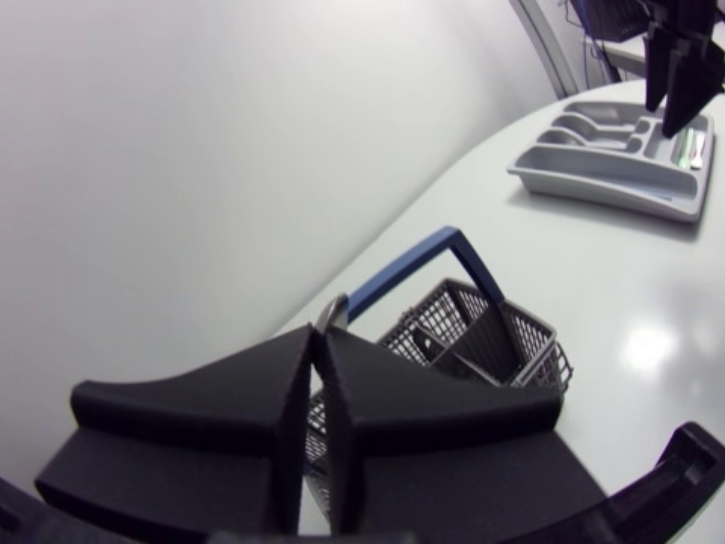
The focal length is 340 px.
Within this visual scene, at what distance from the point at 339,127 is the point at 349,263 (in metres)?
0.31

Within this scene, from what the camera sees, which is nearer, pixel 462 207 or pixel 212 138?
pixel 212 138

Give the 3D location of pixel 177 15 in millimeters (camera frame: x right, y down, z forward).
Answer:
(-359, -519, 473)

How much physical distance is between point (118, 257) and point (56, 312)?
19.7cm

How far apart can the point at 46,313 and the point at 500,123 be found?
1299mm

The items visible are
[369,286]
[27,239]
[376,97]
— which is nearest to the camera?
[369,286]

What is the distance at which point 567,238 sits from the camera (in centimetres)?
43.2

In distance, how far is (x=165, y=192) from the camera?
56.2 cm

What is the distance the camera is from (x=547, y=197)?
52.0cm

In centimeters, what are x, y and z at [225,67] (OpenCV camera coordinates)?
(-26.4, -41.0, 55.6)

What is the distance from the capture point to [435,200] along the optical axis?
0.75 meters

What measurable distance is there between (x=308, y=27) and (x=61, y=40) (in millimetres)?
556

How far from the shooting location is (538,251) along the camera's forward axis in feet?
1.48

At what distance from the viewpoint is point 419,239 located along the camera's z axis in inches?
26.23

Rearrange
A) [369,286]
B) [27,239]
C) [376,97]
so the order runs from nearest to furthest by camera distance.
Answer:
[369,286], [27,239], [376,97]

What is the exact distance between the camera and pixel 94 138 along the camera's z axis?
0.46m

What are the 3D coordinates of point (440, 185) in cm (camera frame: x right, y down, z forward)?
(19.0, -20.4, 79.0)

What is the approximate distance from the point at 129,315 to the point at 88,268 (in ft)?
0.42

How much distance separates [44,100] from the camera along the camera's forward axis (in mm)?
384

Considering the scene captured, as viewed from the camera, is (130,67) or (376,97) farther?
(376,97)

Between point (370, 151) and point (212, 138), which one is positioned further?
point (370, 151)

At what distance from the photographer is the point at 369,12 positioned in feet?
2.18

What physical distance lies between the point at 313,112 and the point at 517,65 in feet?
2.53
